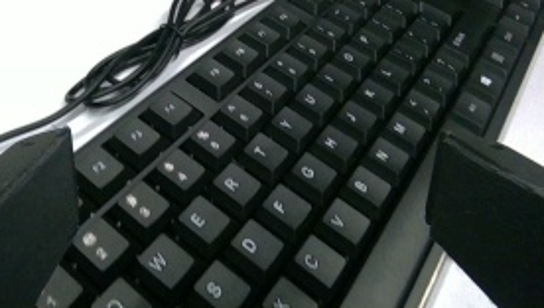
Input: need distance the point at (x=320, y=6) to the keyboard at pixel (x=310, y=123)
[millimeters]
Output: 87 millimeters
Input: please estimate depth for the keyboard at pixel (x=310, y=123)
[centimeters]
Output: 18.2 centimeters
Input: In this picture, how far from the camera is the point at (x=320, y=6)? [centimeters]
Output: 23.5 centimeters
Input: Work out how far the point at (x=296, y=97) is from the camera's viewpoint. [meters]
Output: 0.190 meters
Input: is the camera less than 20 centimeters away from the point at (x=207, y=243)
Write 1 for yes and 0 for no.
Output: 1
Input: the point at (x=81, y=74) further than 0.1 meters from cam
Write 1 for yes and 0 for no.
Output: 1
